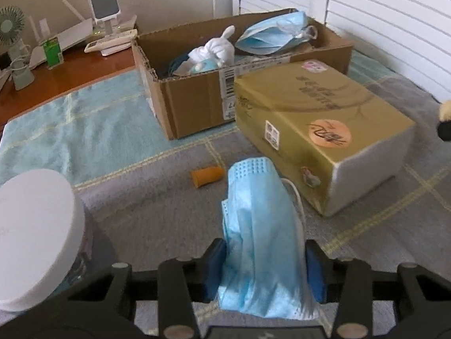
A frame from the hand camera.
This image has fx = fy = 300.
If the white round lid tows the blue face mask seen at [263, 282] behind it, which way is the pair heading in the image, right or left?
Left.

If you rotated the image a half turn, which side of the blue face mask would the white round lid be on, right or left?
Right.

